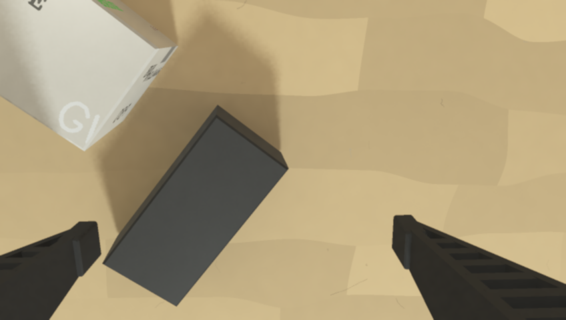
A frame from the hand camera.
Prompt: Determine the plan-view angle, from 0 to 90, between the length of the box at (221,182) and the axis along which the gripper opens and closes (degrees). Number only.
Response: 50

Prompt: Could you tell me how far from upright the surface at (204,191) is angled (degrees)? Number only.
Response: 90

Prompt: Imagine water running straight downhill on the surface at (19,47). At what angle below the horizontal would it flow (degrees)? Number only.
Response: 0

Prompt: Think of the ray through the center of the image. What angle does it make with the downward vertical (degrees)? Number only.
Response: 17

